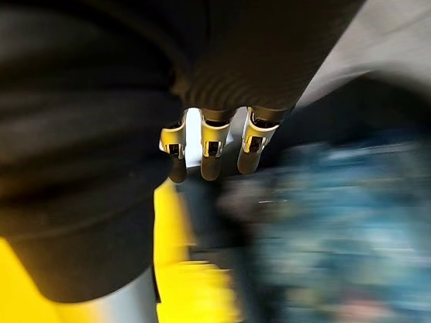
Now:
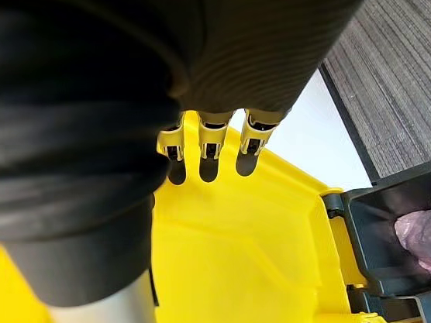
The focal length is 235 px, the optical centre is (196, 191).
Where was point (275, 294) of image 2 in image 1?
hidden
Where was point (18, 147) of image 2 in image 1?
on the gripper
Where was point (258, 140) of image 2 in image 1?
on the gripper
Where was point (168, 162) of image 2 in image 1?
on the gripper
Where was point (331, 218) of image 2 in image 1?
hidden
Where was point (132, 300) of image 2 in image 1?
on the gripper
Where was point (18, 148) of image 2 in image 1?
on the gripper
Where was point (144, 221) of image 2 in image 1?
on the gripper
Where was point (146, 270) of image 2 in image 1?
on the gripper
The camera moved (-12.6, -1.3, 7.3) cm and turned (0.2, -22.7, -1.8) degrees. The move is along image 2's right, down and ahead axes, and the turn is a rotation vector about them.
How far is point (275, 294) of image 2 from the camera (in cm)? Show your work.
Match in image 1: hidden, so can't triangulate
Depth by eye ≈ 24.3 cm
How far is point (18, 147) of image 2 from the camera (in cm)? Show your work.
Match in image 1: it moves with the camera, so can't triangulate
Depth by eye ≈ 3.9 cm
